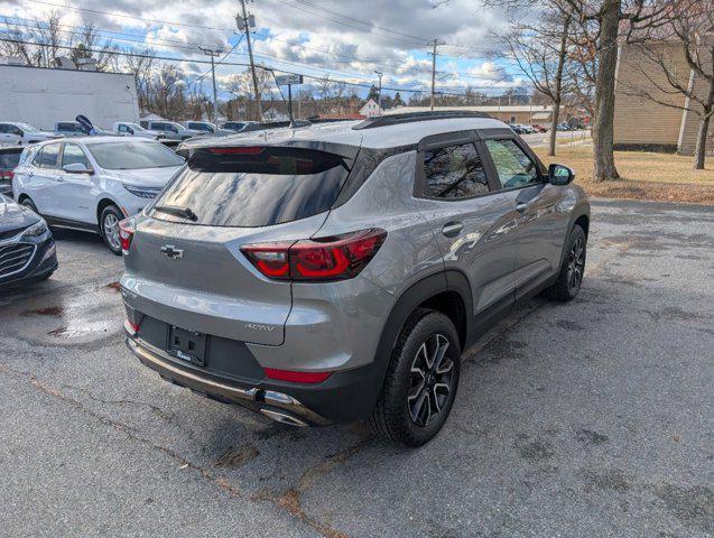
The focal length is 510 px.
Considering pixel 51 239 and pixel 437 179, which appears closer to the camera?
pixel 437 179

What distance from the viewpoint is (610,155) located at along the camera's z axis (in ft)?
46.0

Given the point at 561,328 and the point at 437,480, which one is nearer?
the point at 437,480

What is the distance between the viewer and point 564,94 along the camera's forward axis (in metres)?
30.5

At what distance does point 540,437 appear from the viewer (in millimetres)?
2986

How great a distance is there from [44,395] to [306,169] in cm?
262

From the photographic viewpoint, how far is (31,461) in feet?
9.47

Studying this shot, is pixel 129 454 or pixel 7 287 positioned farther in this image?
pixel 7 287

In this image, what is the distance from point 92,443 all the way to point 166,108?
255ft

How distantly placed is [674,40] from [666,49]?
2.39 meters

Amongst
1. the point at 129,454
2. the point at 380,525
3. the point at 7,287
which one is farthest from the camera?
the point at 7,287

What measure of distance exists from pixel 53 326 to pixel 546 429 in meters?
4.55

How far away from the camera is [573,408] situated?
3.28m

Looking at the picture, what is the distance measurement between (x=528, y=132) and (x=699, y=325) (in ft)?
245

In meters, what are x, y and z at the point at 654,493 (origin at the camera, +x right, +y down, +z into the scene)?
(1.44, 1.09, 2.50)

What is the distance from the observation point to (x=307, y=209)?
246 centimetres

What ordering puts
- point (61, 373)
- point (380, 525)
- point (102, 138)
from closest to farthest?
point (380, 525), point (61, 373), point (102, 138)

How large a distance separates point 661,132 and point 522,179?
1241 inches

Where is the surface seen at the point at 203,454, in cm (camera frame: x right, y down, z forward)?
(-87, 105, 293)

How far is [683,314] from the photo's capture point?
487 cm

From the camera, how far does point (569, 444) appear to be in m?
2.91

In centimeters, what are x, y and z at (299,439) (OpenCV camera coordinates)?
(-34, 102, 307)

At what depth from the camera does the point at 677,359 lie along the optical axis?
3.93 metres
